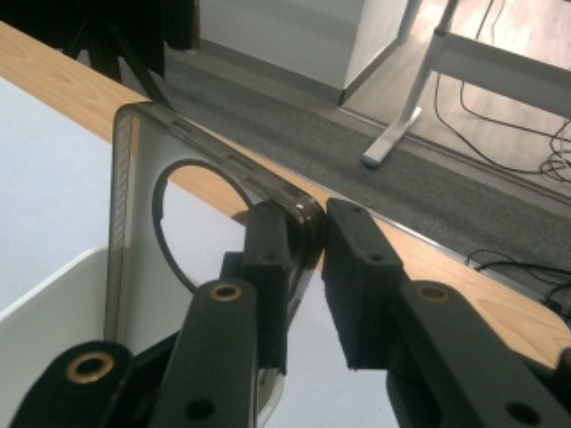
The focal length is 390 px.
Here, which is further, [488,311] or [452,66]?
[452,66]

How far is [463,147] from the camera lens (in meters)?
1.60

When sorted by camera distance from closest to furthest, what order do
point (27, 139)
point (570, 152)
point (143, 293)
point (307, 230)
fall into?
point (307, 230) < point (143, 293) < point (27, 139) < point (570, 152)

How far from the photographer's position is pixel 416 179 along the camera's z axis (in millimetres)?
1421

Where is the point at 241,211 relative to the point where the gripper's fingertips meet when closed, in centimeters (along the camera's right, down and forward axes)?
(-4.3, -0.9, 23.3)

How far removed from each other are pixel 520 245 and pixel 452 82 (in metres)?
1.01

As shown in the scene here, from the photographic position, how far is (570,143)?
5.681 feet

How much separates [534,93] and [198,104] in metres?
1.23

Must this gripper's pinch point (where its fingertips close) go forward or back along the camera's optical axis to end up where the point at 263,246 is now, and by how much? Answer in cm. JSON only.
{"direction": "back", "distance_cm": 3.3}

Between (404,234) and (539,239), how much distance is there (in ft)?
3.93

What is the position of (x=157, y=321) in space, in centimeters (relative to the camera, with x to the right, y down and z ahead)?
(-5.5, 4.6, 16.4)

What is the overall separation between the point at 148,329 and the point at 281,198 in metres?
0.11

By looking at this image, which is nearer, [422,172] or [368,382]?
[368,382]

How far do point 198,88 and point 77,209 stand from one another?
4.768ft

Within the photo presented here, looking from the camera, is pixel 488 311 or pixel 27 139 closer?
pixel 488 311

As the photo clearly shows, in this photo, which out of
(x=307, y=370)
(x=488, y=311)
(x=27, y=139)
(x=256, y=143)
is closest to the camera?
(x=307, y=370)

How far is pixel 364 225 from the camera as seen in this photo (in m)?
0.09

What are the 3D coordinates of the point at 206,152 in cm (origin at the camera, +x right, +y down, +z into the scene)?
(-2.1, -1.6, 10.2)

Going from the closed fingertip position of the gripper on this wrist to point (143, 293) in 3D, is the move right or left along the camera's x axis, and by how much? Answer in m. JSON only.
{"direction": "left", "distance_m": 0.064}

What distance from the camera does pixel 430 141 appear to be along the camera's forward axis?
5.189ft

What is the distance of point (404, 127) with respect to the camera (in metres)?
1.56

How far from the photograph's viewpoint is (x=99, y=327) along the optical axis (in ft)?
0.60

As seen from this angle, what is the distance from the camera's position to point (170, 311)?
0.16 metres

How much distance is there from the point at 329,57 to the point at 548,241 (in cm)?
103.6

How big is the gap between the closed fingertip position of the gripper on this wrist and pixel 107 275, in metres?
0.10

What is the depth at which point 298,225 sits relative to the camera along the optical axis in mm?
93

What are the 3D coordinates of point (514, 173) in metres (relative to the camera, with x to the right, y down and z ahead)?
(0.883, -0.155, 1.528)
